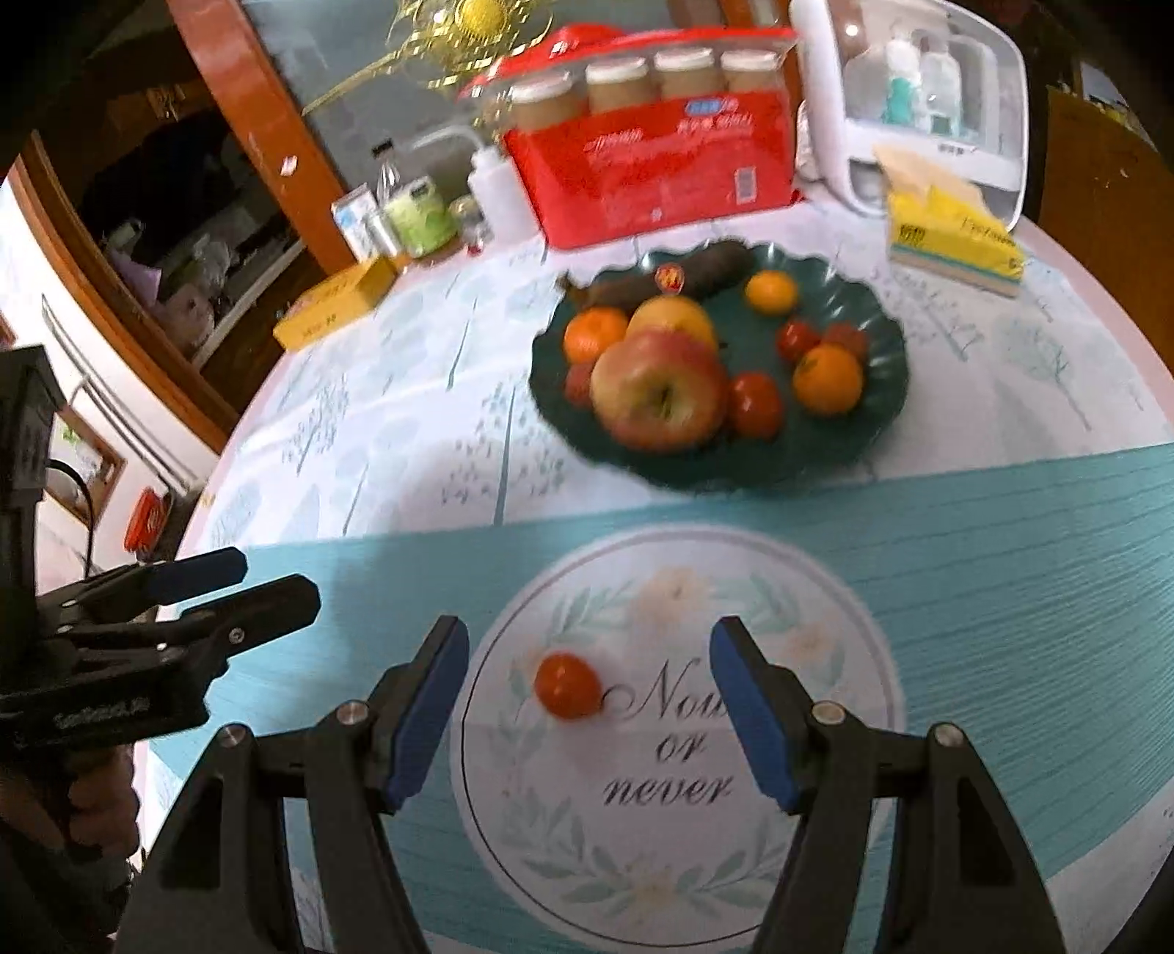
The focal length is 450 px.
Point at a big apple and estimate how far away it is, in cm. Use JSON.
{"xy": [658, 385], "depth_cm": 19.1}
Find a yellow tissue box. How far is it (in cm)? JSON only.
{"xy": [336, 303], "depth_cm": 47.9}
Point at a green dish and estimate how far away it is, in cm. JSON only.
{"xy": [813, 445], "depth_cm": 20.7}
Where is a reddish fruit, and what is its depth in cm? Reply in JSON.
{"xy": [756, 405], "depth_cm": 20.8}
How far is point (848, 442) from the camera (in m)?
0.194
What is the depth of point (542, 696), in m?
0.171
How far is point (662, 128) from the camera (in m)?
0.291
